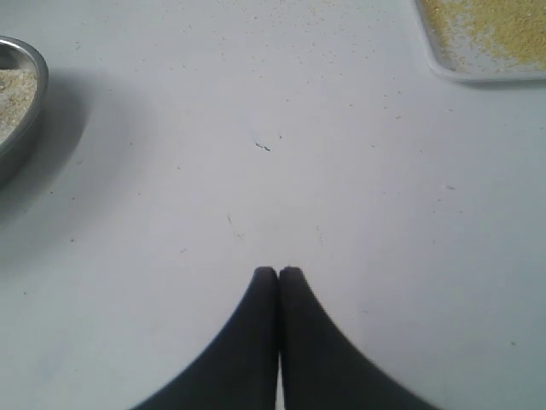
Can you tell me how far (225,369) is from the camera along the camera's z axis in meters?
0.07

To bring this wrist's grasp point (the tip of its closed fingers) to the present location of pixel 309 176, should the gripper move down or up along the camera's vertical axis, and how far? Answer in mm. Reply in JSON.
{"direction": "up", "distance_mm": 38}

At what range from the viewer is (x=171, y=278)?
25.3cm

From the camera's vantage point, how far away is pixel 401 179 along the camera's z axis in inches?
11.29

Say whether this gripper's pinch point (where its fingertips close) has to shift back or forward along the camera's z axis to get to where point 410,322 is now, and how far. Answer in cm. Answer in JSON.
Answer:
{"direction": "forward", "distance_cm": 10.4}

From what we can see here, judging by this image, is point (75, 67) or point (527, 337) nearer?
point (527, 337)

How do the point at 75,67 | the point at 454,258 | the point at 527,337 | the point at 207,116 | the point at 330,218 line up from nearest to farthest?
the point at 527,337 → the point at 454,258 → the point at 330,218 → the point at 207,116 → the point at 75,67

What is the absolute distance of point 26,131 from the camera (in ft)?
1.00

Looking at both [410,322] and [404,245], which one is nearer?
[410,322]

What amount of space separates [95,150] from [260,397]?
31.0 cm

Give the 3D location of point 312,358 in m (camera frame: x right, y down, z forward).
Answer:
(0.007, 0.030, 0.074)

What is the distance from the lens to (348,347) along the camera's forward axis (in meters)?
0.08

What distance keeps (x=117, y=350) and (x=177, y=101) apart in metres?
0.21

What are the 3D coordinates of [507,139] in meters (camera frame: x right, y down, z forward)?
(0.168, -0.033, 0.303)

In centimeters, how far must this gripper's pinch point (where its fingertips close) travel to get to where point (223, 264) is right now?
14.0

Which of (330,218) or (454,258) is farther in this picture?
(330,218)

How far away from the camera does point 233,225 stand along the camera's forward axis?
0.898 ft

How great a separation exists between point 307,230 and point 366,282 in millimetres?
49

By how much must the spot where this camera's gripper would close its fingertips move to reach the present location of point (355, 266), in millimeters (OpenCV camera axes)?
(47, 16, 127)

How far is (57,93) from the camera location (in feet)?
1.28

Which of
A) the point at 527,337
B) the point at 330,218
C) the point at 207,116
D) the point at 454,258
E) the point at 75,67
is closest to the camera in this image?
the point at 527,337

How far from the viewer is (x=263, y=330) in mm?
83

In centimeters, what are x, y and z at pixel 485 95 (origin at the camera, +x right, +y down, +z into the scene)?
(16.9, -7.2, 33.6)

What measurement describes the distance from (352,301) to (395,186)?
90 mm

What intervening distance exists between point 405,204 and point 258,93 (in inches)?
6.40

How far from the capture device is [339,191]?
0.28m
